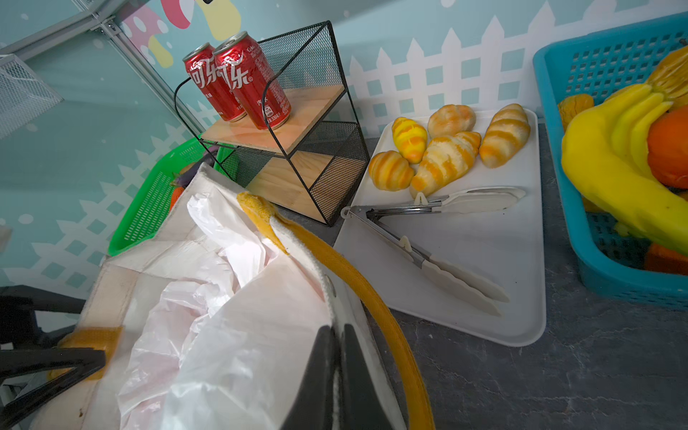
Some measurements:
- Give the 3D distance separating pixel [379, 227] and pixel [537, 114].
(1) 36 cm
(2) 67 cm
- 1
- Please tell me the depth of pixel [137, 304] as seen from the camera.
(1) 16 cm
(2) 23 cm
- 2
- how far away is pixel [137, 304] from pixel [172, 216]
(1) 5 cm
(2) 10 cm
- 2
- Pixel [58, 50] or pixel [537, 114], which one's closer?
(1) pixel [58, 50]
(2) pixel [537, 114]
- 2
- what is distance of pixel [373, 148] to the camera
(1) 53 cm
(2) 108 cm
- 1
- Distance between pixel [58, 50] and pixel [373, 148] please
(1) 78 cm
(2) 17 cm
(3) 170 cm
(4) 36 cm
- 1
- Find the distance between pixel [456, 316] and the camera.
(1) 28 cm
(2) 51 cm
- 1
